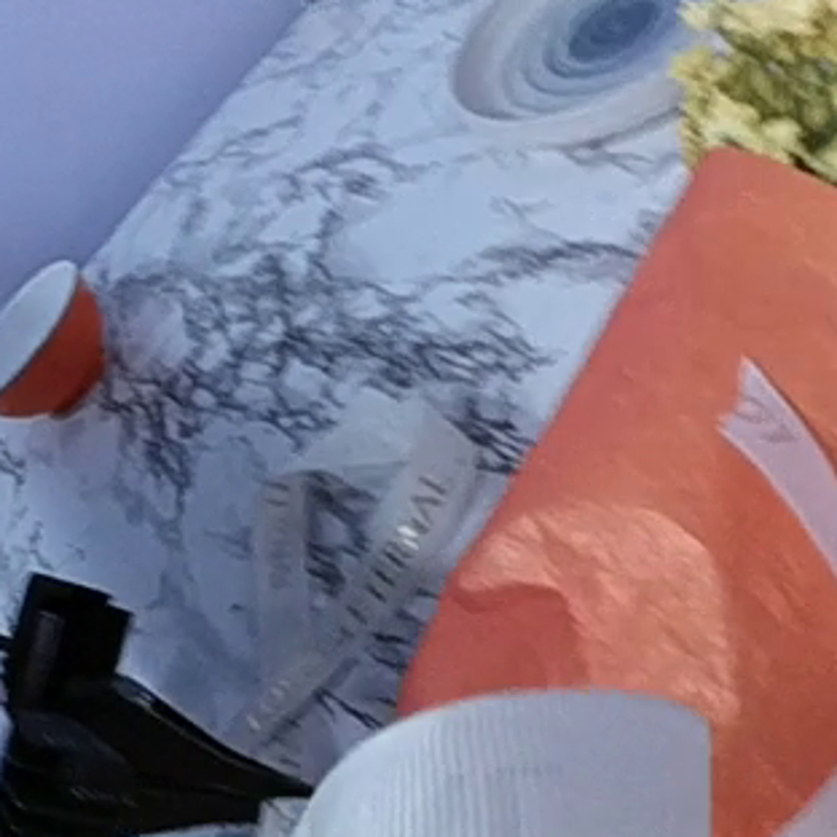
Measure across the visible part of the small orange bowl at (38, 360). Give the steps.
True span ~ 9.5 cm
Edge pixels: (0, 413), (88, 291)
Span in pixels = sqrt((88 - 0)**2 + (413 - 291)**2) = 150 px
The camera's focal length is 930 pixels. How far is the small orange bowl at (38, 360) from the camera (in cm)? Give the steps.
Distance from the camera = focal length * true span / span in pixels = 930 * 9.5 / 150 = 58.9 cm
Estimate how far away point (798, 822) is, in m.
0.16
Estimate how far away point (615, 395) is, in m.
0.24
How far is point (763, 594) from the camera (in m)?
0.19
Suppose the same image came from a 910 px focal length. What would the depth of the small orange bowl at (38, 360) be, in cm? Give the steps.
Distance from the camera = focal length * true span / span in pixels = 910 * 9.5 / 150 = 57.6 cm
